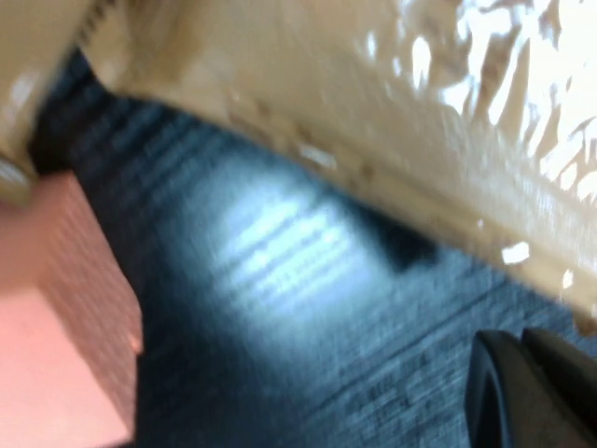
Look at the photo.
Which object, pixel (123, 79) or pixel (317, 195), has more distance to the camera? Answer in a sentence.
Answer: Of pixel (123, 79) and pixel (317, 195), the more remote from the camera is pixel (317, 195).
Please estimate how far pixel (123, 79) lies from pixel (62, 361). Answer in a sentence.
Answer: Measured point to point, pixel (123, 79) and pixel (62, 361) are 0.044 m apart.
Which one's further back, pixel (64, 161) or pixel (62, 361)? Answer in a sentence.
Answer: Of the pair pixel (64, 161) and pixel (62, 361), the one farther out is pixel (64, 161).
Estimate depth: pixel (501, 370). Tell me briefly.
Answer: Pixel (501, 370) appears at a camera distance of 0.094 m.
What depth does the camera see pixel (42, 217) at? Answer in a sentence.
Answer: The distance from the camera to pixel (42, 217) comes out to 0.087 m.
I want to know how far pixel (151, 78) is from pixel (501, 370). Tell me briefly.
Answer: From pixel (151, 78) to pixel (501, 370) it is 0.074 m.
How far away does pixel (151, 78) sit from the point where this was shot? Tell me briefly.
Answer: The camera depth at pixel (151, 78) is 0.090 m.
